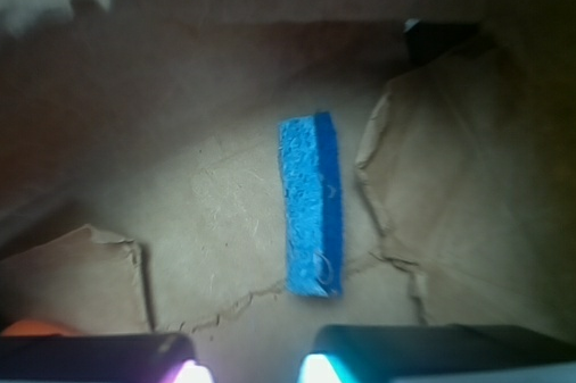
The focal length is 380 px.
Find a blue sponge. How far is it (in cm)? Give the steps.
Pixel: (309, 148)
Edges: (307, 115), (316, 296)
Apparent span = sqrt((316 - 307)^2 + (296 - 115)^2) = 181 px
True span ≈ 6.5 cm
Depth = focal length * true span / apparent span = 380 * 6.5 / 181 = 13.6 cm
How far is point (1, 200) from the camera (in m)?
0.156
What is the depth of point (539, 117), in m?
0.130
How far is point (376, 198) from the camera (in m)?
0.152
